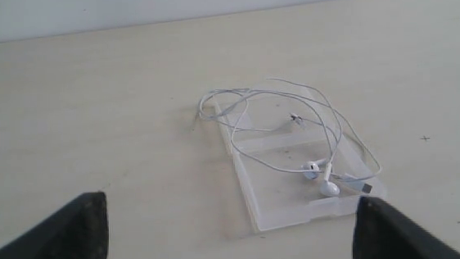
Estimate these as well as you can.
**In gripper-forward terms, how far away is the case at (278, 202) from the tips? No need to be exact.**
Around 19 cm.

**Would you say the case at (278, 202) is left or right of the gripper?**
Right.

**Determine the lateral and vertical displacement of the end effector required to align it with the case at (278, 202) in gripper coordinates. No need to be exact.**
Right by 4 cm; down by 12 cm.

